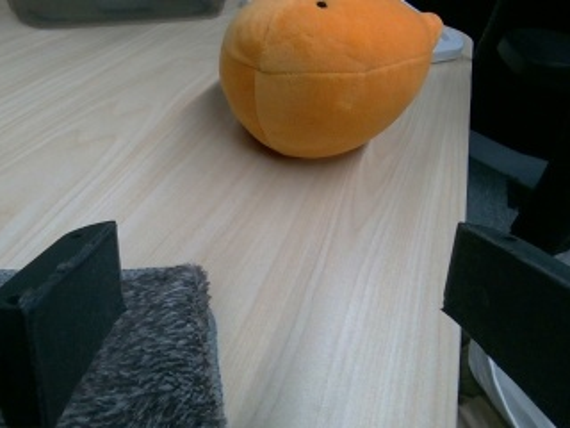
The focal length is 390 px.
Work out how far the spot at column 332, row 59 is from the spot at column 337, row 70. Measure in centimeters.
I get 0.6 centimeters.

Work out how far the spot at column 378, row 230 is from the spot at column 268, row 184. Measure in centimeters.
I get 7.5 centimeters.

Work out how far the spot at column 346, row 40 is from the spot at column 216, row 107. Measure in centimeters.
I get 12.3 centimeters.

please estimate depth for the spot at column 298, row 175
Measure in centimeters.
26.4 centimeters from the camera.

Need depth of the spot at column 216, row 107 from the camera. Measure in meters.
Close to 0.292 meters.

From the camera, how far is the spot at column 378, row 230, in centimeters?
Roughly 24.8 centimeters.

